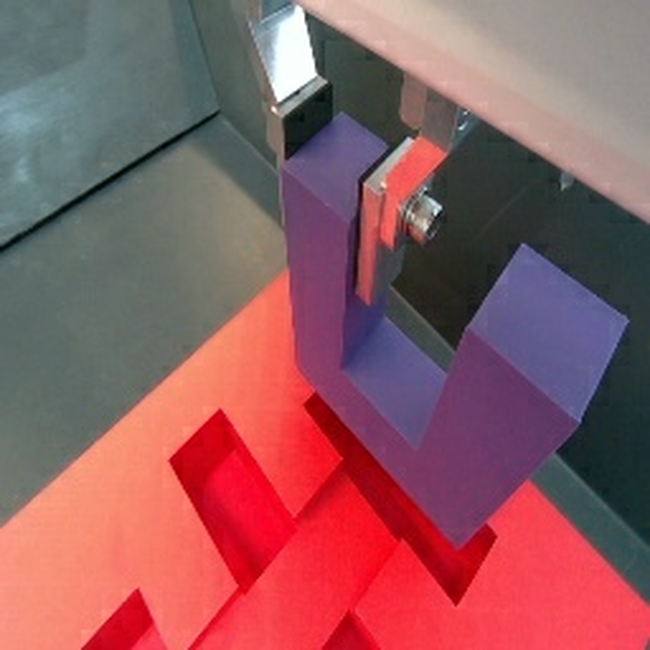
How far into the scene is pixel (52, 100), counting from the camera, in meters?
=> 0.353
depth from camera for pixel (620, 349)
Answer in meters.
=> 0.222
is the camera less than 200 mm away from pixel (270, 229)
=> No
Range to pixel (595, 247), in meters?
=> 0.217
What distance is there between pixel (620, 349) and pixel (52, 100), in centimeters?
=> 46.1
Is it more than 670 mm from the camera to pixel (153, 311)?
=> No
